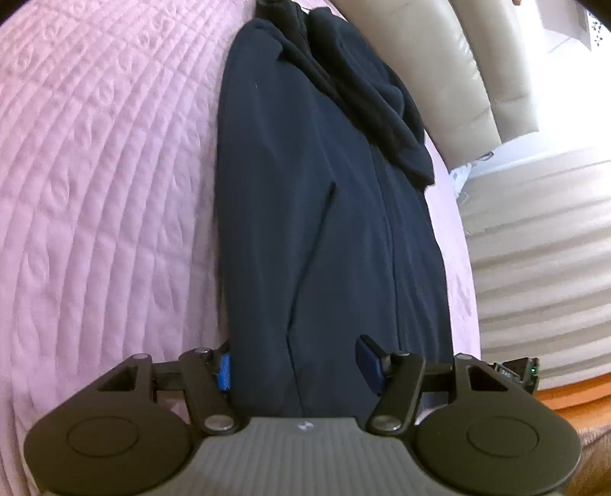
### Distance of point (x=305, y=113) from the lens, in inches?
Point (x=305, y=113) sits about 9.7 in away.

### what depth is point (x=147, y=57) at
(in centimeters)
About 13.8 cm from the camera.

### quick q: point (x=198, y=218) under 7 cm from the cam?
no

